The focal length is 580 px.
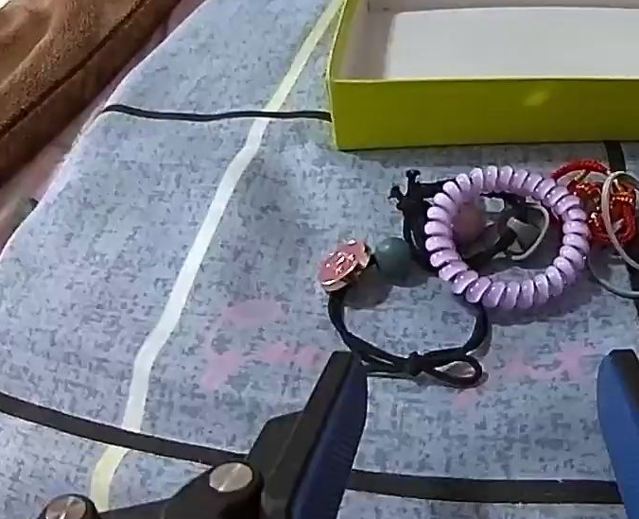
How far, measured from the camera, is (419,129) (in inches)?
8.96

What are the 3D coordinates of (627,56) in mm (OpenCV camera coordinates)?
(158, -108, 261)

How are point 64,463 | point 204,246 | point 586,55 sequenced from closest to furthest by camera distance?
1. point 64,463
2. point 204,246
3. point 586,55

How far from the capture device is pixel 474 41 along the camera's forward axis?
29.1 centimetres

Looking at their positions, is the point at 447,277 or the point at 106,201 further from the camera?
the point at 106,201

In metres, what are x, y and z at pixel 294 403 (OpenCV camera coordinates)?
(-0.008, 0.041, 0.164)

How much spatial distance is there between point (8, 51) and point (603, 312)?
65.0cm

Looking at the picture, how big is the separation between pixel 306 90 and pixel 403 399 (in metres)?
0.17

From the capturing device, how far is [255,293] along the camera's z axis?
199 mm

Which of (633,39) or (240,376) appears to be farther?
(633,39)

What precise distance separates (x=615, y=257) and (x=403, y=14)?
0.21 meters

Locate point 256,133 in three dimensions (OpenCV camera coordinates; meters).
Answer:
(-0.030, -0.055, 0.258)

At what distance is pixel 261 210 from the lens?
0.736ft

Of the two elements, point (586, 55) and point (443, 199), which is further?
point (586, 55)

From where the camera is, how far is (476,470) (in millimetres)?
139

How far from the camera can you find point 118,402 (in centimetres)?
17.7

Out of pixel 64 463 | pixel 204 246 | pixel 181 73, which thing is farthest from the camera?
pixel 181 73

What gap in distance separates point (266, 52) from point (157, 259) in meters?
0.15

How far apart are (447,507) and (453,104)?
5.87 inches

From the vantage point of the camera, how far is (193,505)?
7.8cm

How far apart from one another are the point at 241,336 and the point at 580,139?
156mm

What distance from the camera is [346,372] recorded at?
4.48 inches

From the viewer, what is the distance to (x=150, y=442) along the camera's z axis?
16.5 centimetres
